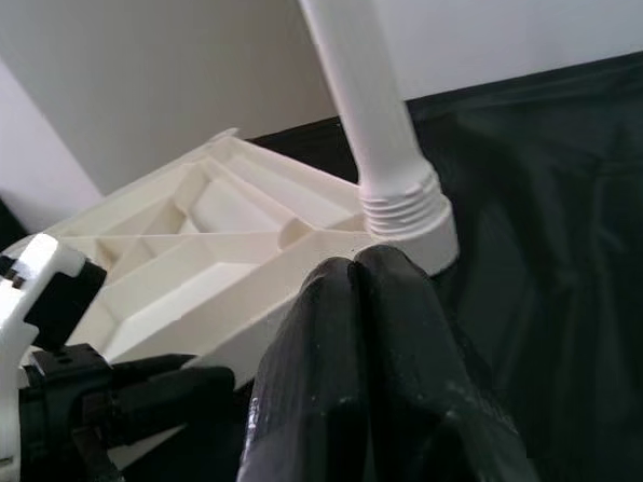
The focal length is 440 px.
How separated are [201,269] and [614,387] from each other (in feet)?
0.945

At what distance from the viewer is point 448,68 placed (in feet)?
1.806

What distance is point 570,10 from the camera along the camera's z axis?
0.453 m

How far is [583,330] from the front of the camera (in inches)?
7.62

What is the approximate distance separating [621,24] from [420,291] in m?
0.515

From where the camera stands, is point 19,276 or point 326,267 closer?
point 326,267

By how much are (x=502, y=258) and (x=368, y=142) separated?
10.5 centimetres

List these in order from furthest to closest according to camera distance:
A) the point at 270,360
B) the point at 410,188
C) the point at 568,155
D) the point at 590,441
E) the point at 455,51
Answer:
the point at 455,51 > the point at 568,155 > the point at 410,188 > the point at 590,441 > the point at 270,360

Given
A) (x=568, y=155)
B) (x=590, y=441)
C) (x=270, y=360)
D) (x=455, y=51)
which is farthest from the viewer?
(x=455, y=51)

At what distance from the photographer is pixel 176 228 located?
452 millimetres

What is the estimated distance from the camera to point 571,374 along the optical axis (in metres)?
0.177

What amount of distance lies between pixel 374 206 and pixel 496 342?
0.099m

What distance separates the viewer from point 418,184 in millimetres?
250

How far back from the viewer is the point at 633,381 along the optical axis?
0.167m

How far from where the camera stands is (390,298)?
0.230ft

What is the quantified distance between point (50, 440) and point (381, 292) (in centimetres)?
18.1

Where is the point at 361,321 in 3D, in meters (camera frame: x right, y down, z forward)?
(0.006, 0.013, 0.071)

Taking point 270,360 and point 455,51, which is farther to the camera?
point 455,51

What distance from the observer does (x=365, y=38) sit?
0.712 feet

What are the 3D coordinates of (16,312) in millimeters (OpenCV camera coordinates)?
(-125, 29, 180)

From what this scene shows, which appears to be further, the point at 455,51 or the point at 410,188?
the point at 455,51

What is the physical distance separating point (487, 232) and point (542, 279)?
0.065 metres

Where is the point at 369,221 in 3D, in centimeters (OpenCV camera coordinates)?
(2.9, -1.2, 27.0)
